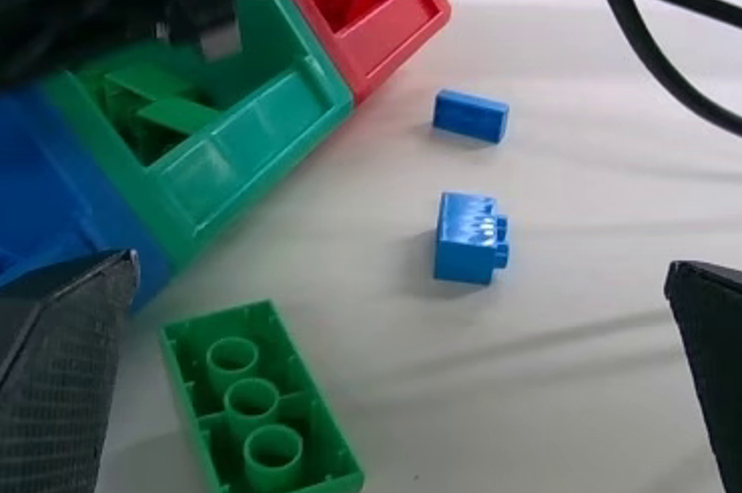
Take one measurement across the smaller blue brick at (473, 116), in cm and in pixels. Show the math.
Real size ≈ 3.0 cm
Endpoints: (436, 107), (506, 124)
Apparent size = √((506 − 436)² + (124 − 107)²) = 72 px
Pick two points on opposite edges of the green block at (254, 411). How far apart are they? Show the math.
Real size ≈ 3.0 cm
Endpoints: (190, 434), (317, 390)
Apparent size = √((317 − 190)² + (434 − 390)²) = 134 px
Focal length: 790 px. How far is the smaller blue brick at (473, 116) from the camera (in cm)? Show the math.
Distance from the camera = focal length × real size ÷ apparent size = 790 × 3.0 ÷ 72 = 32.9 cm
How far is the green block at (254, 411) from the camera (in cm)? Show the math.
Distance from the camera = focal length × real size ÷ apparent size = 790 × 3.0 ÷ 134 = 17.7 cm
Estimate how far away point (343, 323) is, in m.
0.239
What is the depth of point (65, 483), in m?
0.076
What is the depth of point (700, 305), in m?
0.096
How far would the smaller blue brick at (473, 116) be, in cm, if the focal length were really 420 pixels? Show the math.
Distance from the camera = focal length × real size ÷ apparent size = 420 × 3.0 ÷ 72 = 17.5 cm
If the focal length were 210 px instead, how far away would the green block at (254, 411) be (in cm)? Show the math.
Distance from the camera = focal length × real size ÷ apparent size = 210 × 3.0 ÷ 134 = 4.7 cm
